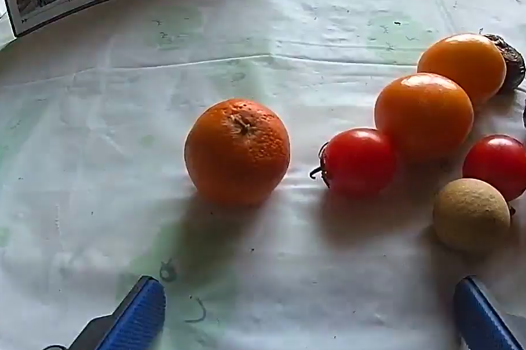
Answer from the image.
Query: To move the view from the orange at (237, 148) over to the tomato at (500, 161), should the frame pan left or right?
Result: right
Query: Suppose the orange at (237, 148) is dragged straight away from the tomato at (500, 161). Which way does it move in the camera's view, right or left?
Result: left
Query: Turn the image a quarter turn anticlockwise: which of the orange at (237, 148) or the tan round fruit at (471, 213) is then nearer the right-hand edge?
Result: the tan round fruit
